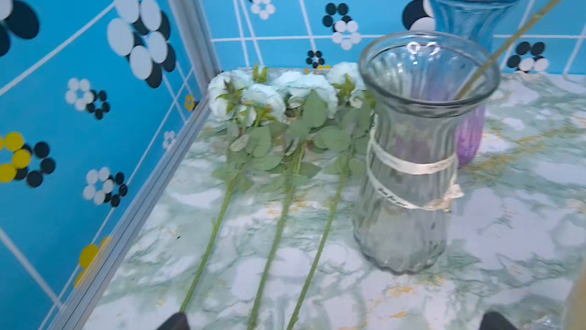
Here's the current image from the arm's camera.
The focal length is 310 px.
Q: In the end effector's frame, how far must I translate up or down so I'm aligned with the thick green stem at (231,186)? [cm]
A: down by 15.3 centimeters
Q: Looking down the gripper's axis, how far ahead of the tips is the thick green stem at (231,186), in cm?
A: about 31.1 centimeters
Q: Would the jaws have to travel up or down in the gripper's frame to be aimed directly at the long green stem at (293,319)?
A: down
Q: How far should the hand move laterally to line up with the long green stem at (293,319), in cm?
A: left by 3.3 centimeters
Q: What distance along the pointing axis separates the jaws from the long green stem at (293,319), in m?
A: about 0.135 meters
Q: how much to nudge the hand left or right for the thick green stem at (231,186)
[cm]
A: left by 13.7 centimeters
